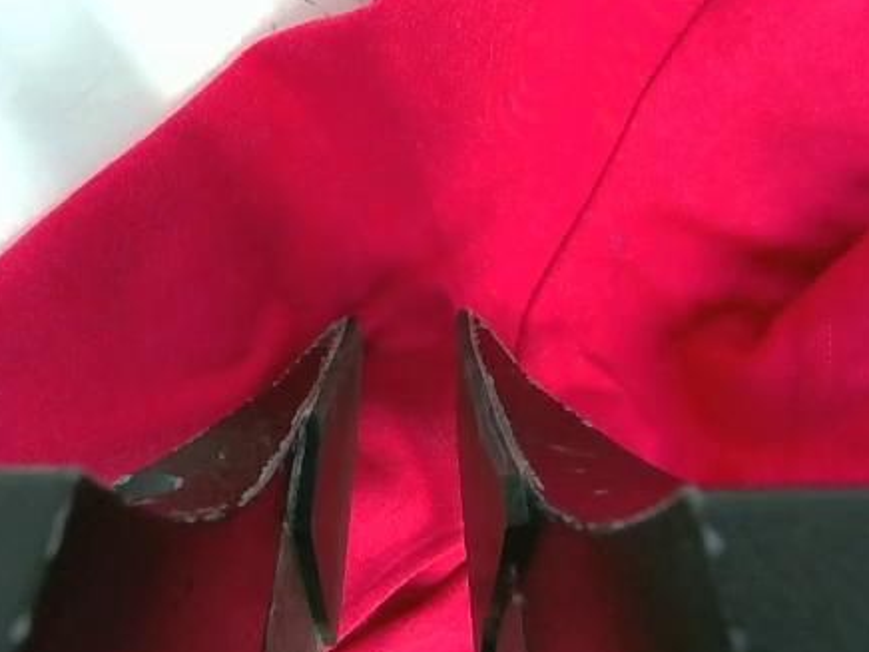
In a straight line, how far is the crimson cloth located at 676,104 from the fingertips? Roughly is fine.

about 7 centimetres

